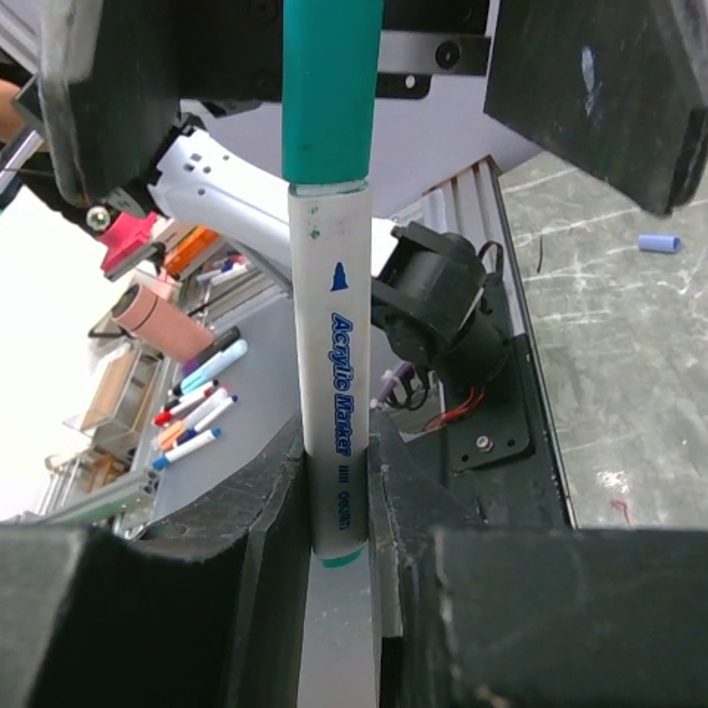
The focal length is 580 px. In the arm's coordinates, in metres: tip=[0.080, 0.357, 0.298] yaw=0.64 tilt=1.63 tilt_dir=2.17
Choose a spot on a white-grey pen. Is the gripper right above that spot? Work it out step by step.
White-grey pen: at (334, 368)
Spot straight below the gripper: (669, 676)
Offset right in the image ≈ 0.026 m (measured parallel to the ground, though from here the point appears left of the landing spot)
Offset up in the image ≈ -0.020 m (measured parallel to the ground, though from here the point appears above the landing spot)
Image right, in the arm's axes = (cos(yaw), sin(yaw)) = (cos(0.64), sin(0.64)) = (0.802, 0.597)
Image up, in the arm's axes = (-sin(yaw), cos(yaw)) = (-0.597, 0.802)
Move = offset right * image right + offset up * image up = 0.026 * (0.802, 0.597) + (-0.020) * (-0.597, 0.802) = (0.033, -0.001) m
Goal = tip + move = (0.080, 0.357) + (0.033, -0.001) = (0.113, 0.356) m
Length of the move = sqrt(0.033^2 + (-0.001)^2) = 0.033 m
Lined up (within 0.02 m)? 0.033 >= 0.02, so no
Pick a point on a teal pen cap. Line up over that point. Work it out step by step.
Teal pen cap: at (329, 89)
Spot straight below the gripper: (669, 676)
Offset right in the image ≈ 0.054 m (measured parallel to the ground, though from here the point appears left of the landing spot)
Offset up in the image ≈ -0.011 m (measured parallel to the ground, though from here the point appears above the landing spot)
Image right, in the arm's axes = (cos(yaw), sin(yaw)) = (cos(0.64), sin(0.64)) = (0.802, 0.597)
Image up, in the arm's axes = (-sin(yaw), cos(yaw)) = (-0.597, 0.802)
Move = offset right * image right + offset up * image up = 0.054 * (0.802, 0.597) + (-0.011) * (-0.597, 0.802) = (0.050, 0.023) m
Goal = tip + move = (0.080, 0.357) + (0.050, 0.023) = (0.130, 0.380) m
Length of the move = sqrt(0.050^2 + 0.023^2) = 0.055 m
Lined up before moving (within 0.02 m)? 0.055 >= 0.02, so no
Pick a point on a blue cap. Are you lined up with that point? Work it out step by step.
Blue cap: at (658, 241)
Spot straight below the gripper: (669, 676)
Offset right in the image ≈ 0.100 m
Offset up in the image ≈ 0.297 m
Image right, in the arm's axes = (cos(yaw), sin(yaw)) = (cos(0.64), sin(0.64)) = (0.802, 0.597)
Image up, in the arm's axes = (-sin(yaw), cos(yaw)) = (-0.597, 0.802)
Move = offset right * image right + offset up * image up = 0.100 * (0.802, 0.597) + 0.297 * (-0.597, 0.802) = (-0.097, 0.298) m
Goal = tip + move = (0.080, 0.357) + (-0.097, 0.298) = (-0.017, 0.655) m
Length of the move = sqrt((-0.097)^2 + 0.298^2) = 0.313 m
Lined up (within 0.02 m)? 0.313 >= 0.02, so no
